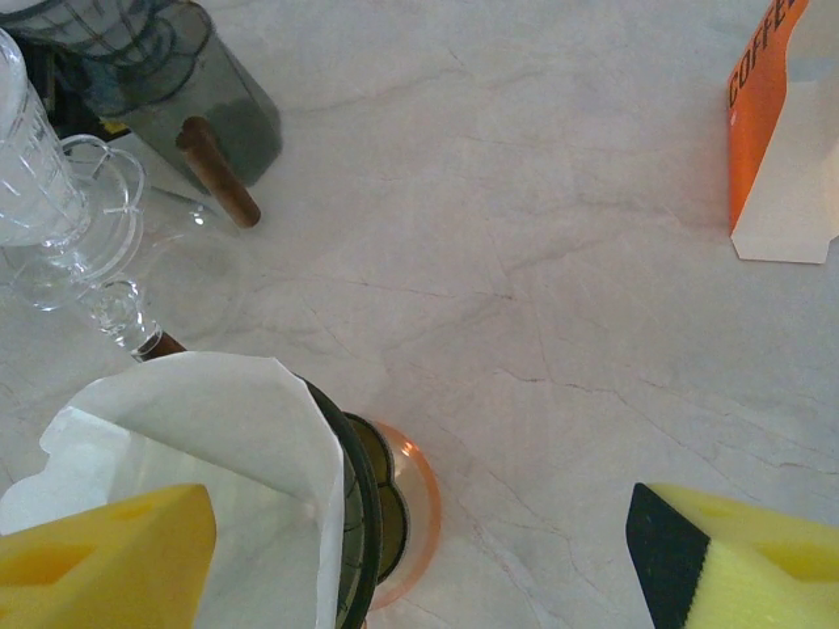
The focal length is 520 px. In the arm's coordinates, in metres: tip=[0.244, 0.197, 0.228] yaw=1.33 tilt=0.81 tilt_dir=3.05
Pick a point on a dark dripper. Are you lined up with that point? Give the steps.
Dark dripper: at (357, 513)
Where the gripper would land if it went straight down: (479, 503)
Error right in the picture ≈ -0.029 m
Error up in the picture ≈ -0.001 m
Picture right, in the arm's axes = (cos(yaw), sin(yaw)) = (cos(1.33), sin(1.33)) = (0.238, 0.971)
Picture up, in the arm's axes = (-sin(yaw), cos(yaw)) = (-0.971, 0.238)
Move = error right * picture right + error up * picture up = -0.029 * (0.238, 0.971) + (-0.001) * (-0.971, 0.238) = (-0.006, -0.028) m
New position = tip + move = (0.244, 0.197) + (-0.006, -0.028) = (0.238, 0.169) m
Distance to move = sqrt((-0.006)^2 + (-0.028)^2) = 0.029 m
Lined up (within 0.02 m)? 0.029 >= 0.02, so no
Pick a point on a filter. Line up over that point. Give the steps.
Filter: at (197, 446)
Where the gripper would land if it went straight down: (479, 503)
Error right in the picture ≈ -0.088 m
Error up in the picture ≈ 0.020 m
Picture right, in the arm's axes = (cos(yaw), sin(yaw)) = (cos(1.33), sin(1.33)) = (0.238, 0.971)
Picture up, in the arm's axes = (-sin(yaw), cos(yaw)) = (-0.971, 0.238)
Move = error right * picture right + error up * picture up = -0.088 * (0.238, 0.971) + 0.020 * (-0.971, 0.238) = (-0.040, -0.081) m
New position = tip + move = (0.244, 0.197) + (-0.040, -0.081) = (0.204, 0.116) m
Distance to move = sqrt((-0.040)^2 + (-0.081)^2) = 0.090 m
Lined up to begin with (within 0.02 m)? 0.090 >= 0.02, so no
